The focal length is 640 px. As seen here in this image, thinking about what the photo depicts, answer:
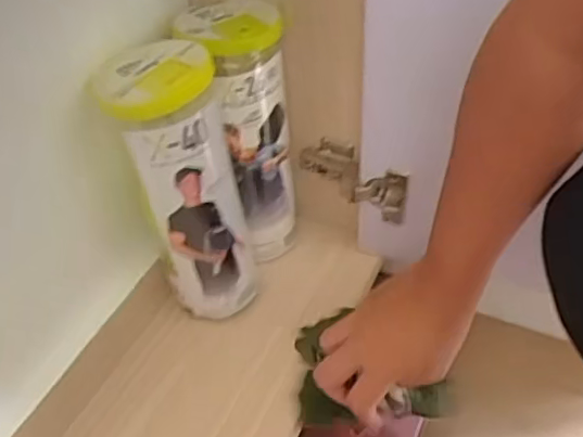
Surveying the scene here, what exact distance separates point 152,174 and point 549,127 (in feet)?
0.85

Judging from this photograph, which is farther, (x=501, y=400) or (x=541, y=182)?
(x=501, y=400)

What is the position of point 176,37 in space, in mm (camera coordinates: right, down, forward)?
(-82, -129, 458)

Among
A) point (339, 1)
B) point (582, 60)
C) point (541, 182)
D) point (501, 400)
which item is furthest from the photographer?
point (501, 400)

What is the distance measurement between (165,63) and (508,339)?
437 millimetres

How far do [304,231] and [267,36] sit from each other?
0.23 meters

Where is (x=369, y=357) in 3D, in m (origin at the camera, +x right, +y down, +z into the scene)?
(0.054, 0.096, 0.444)

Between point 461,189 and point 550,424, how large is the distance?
329 millimetres

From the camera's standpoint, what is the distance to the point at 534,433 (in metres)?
0.59

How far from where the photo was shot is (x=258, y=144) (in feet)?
1.71

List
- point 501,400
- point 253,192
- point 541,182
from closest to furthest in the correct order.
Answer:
1. point 541,182
2. point 253,192
3. point 501,400

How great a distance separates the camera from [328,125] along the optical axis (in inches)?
22.96

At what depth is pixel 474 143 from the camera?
0.37 meters

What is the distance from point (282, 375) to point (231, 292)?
8.1cm

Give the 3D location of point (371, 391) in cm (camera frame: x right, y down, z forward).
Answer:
(5.8, 12.5, 46.2)

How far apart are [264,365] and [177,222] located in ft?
0.46

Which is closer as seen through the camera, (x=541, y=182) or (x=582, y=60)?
(x=582, y=60)

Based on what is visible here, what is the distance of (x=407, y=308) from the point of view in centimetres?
43.3

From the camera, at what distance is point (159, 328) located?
1.812 ft

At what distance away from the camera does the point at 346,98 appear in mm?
571

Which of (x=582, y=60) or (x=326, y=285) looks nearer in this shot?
(x=582, y=60)

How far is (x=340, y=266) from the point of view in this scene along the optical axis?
61.0 cm

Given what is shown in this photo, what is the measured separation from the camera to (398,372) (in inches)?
17.53
